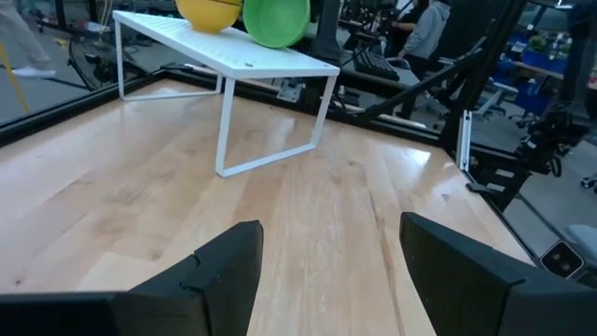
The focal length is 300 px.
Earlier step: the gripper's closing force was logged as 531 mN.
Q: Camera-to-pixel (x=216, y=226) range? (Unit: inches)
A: 13.7 inches
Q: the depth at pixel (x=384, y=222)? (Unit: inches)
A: 16.9 inches
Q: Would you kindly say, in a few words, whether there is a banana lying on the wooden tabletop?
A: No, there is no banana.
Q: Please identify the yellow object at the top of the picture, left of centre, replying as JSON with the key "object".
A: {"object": "bowl"}
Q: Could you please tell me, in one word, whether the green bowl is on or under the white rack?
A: On
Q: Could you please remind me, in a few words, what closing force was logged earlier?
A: It was 531 mN.
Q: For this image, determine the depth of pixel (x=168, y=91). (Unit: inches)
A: 26.5 inches
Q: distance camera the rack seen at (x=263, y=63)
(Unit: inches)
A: 16.3 inches
